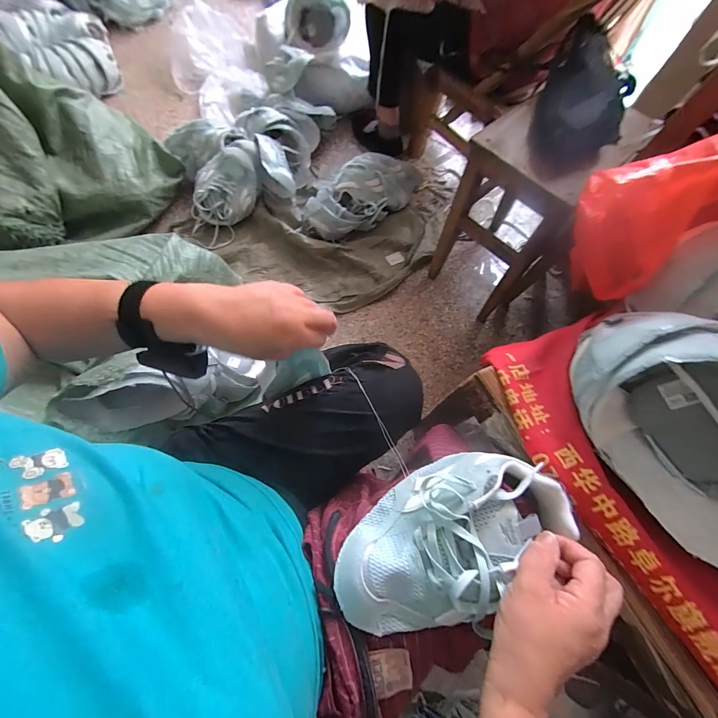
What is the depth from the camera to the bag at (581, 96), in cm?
59.7
